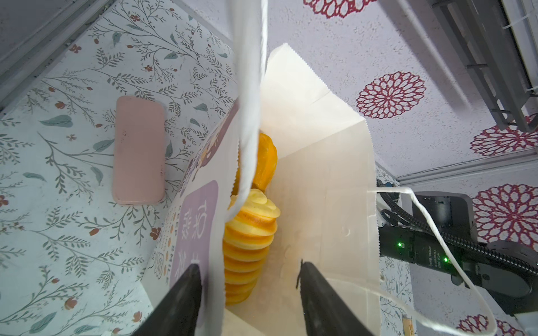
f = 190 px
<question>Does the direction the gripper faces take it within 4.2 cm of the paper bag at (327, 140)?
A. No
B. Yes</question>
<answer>A</answer>
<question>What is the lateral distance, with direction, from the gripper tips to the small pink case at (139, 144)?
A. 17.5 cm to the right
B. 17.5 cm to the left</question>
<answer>B</answer>
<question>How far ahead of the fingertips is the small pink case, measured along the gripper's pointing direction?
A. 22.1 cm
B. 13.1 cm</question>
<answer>A</answer>
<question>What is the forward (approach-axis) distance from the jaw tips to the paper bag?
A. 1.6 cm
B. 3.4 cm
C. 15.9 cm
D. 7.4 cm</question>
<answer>C</answer>
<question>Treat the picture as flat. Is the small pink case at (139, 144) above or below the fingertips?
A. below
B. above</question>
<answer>B</answer>
